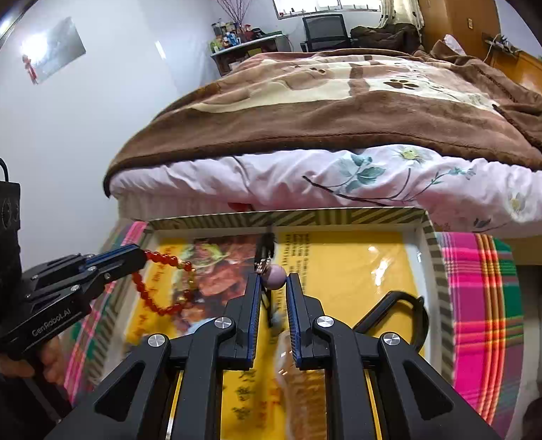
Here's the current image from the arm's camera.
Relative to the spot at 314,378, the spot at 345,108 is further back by 0.386 meters.
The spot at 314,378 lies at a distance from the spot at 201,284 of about 0.153 meters.
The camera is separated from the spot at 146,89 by 1.213 meters.
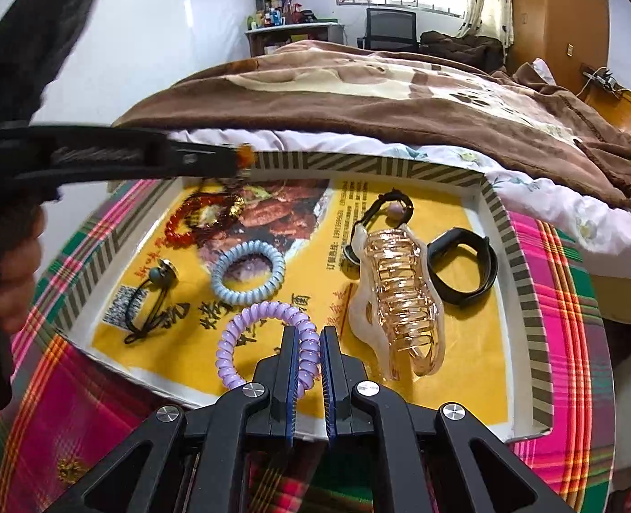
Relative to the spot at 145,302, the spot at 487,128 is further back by 0.347 meters.
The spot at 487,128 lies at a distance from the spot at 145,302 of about 0.740 meters.
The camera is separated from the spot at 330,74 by 0.717 meters.
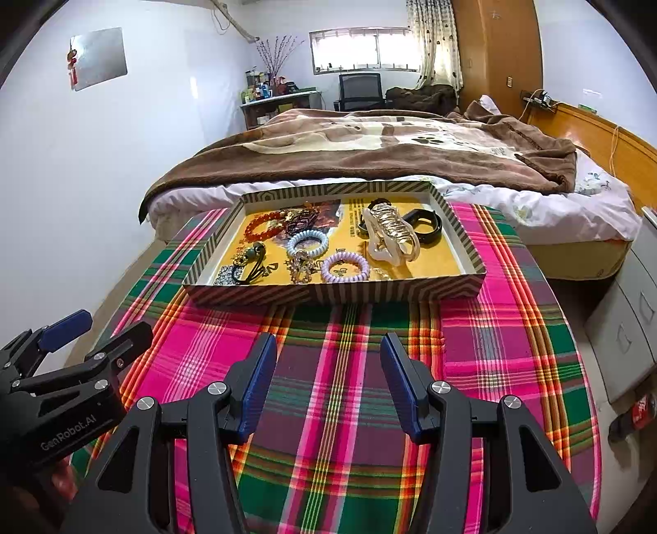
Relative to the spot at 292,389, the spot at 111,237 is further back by 0.800 meters.
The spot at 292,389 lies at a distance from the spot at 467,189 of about 0.580 meters.
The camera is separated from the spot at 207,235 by 0.392 meters.
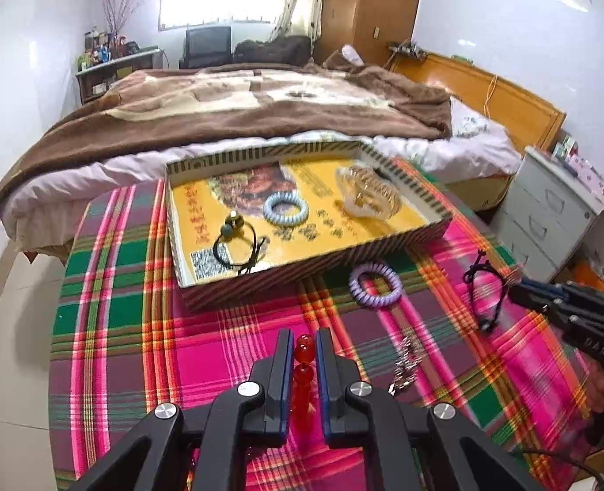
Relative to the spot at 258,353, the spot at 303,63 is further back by 1.901 meters.
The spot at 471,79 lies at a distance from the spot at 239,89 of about 1.383 meters.
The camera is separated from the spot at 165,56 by 1.840 meters.
